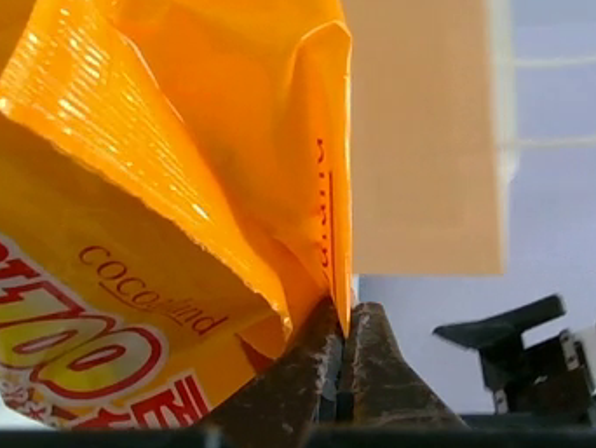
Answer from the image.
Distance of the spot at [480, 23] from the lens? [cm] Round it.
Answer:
The camera's distance to the spot at [480, 23] comes out to 25 centimetres.
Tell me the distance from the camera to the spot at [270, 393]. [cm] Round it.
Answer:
From the lens, the spot at [270, 393] is about 9 centimetres away.
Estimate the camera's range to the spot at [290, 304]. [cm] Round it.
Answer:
In this image, the depth of the spot at [290, 304] is roughly 14 centimetres.
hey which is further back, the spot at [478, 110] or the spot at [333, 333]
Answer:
Of the spot at [478, 110] and the spot at [333, 333], the one with the larger depth is the spot at [478, 110].
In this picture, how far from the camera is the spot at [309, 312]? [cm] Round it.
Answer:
In this image, the depth of the spot at [309, 312] is roughly 13 centimetres.
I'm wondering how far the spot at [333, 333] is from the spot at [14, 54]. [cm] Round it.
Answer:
The actual distance between the spot at [14, 54] and the spot at [333, 333] is close to 7 centimetres.
